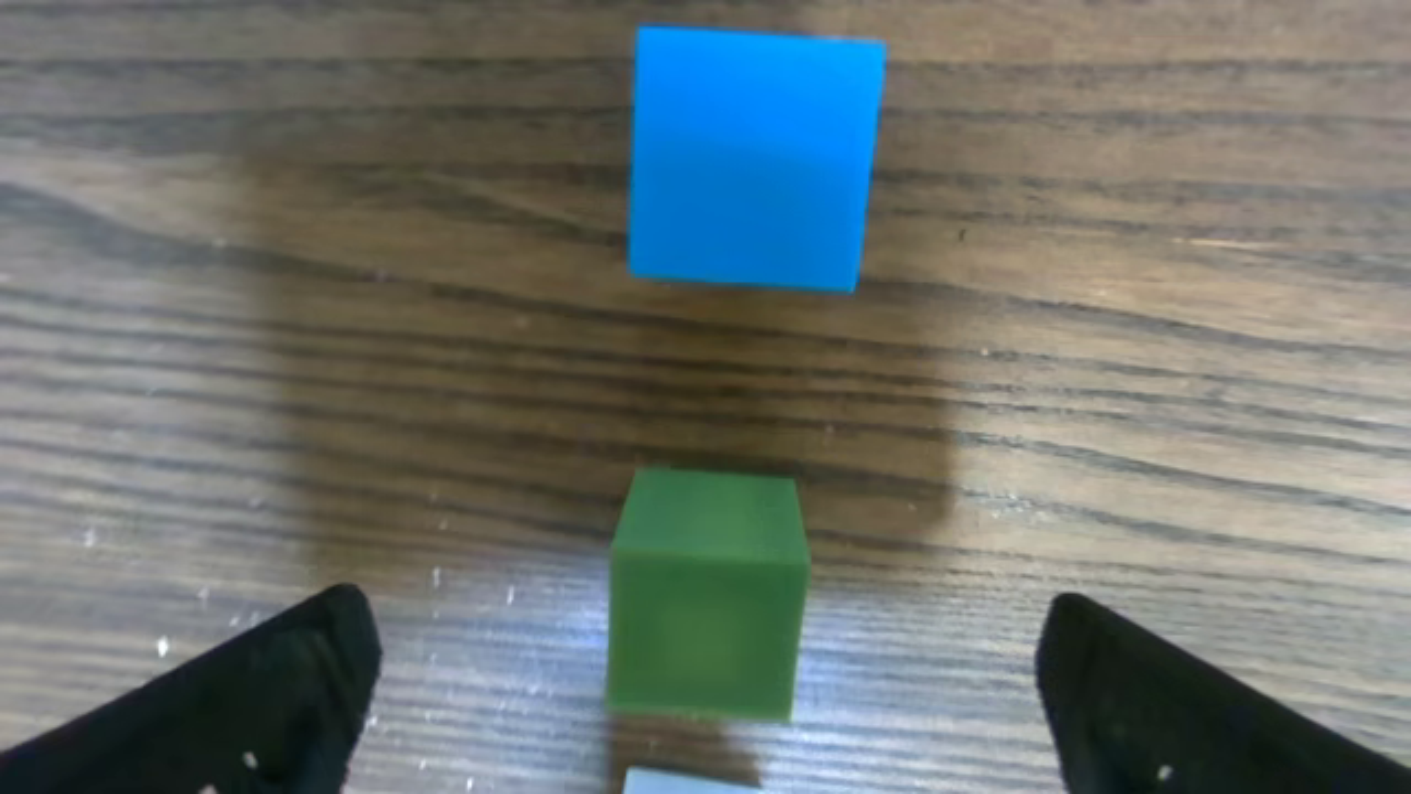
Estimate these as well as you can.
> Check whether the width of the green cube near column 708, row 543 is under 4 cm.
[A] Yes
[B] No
A
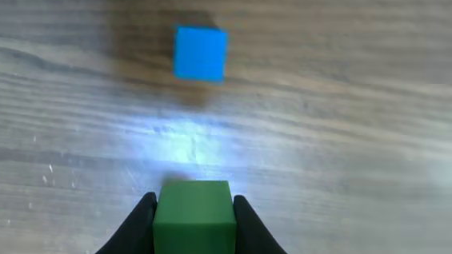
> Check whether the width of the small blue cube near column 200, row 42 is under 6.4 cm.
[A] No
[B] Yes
B
